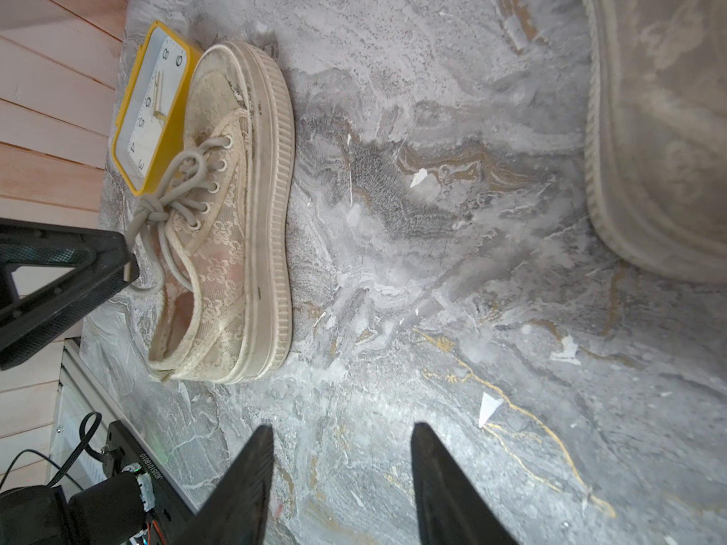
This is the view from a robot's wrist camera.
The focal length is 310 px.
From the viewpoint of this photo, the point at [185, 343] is 181 millimeters away.
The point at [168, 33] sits 275 millimeters from the camera.
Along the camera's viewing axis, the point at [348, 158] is 222 millimeters out.
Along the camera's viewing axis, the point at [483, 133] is 178 millimeters out.
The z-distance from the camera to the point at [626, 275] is 148 millimeters.
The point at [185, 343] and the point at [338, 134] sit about 170 millimeters from each other.
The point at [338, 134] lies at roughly 226 millimeters from the camera.
